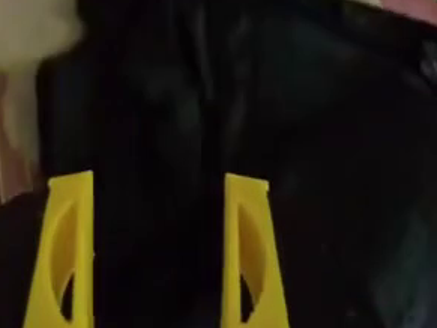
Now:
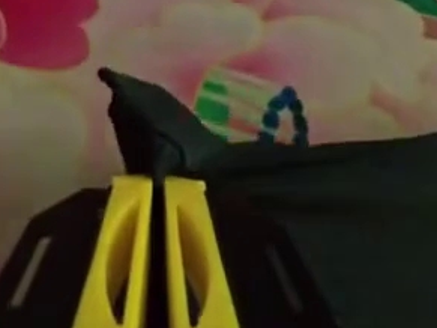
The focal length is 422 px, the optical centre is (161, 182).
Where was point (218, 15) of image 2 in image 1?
out of view
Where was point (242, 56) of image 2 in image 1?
out of view
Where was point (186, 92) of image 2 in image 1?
out of view
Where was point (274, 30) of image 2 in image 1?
out of view
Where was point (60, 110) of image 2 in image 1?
out of view
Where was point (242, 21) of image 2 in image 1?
out of view
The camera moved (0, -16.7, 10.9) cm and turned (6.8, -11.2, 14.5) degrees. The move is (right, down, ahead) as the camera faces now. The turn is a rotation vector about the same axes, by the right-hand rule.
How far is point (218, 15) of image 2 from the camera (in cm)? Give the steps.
Match in image 1: out of view, so can't triangulate
Depth ≈ 35.7 cm
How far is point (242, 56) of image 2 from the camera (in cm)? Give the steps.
Match in image 1: out of view, so can't triangulate
Depth ≈ 33.7 cm
